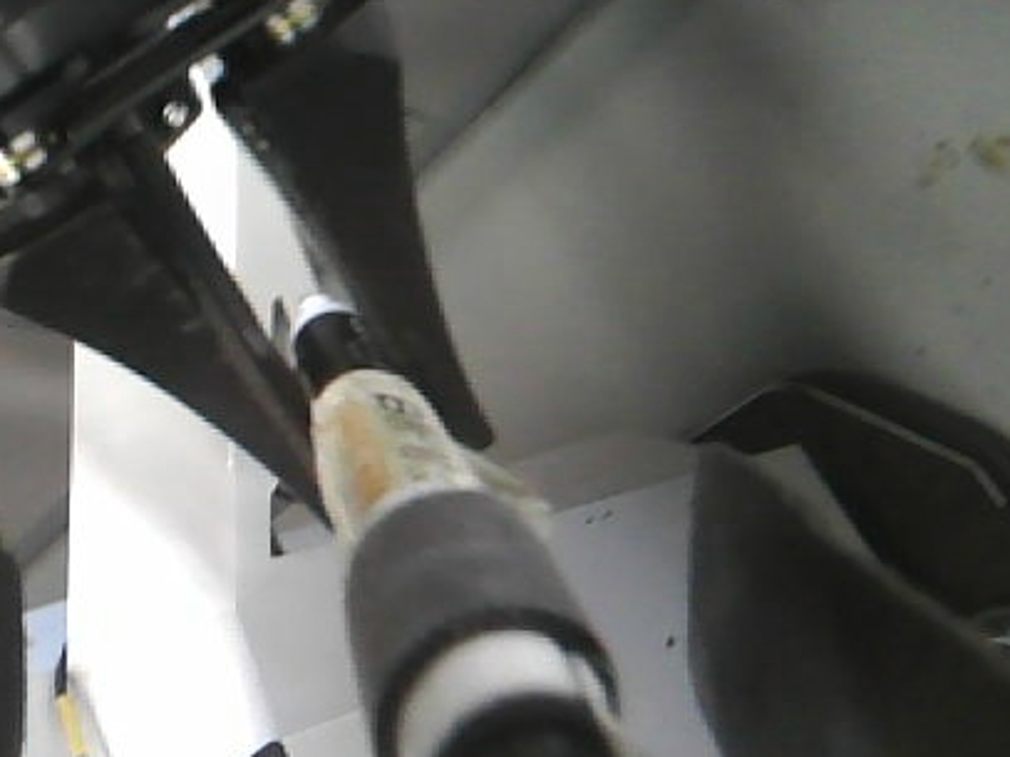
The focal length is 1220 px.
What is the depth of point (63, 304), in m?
0.159
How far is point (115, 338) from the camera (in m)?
0.165
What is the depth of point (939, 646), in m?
0.082
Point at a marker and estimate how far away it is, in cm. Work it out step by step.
Position in the image: (470, 631)
Edge pixels: (347, 618), (560, 570)
Apparent size = sqrt((560 - 347)^2 + (618 - 570)^2) = 218 px
Physical size ≈ 2.0 cm
Depth = focal length * physical size / apparent size = 1220 * 2.0 / 218 = 11.2 cm
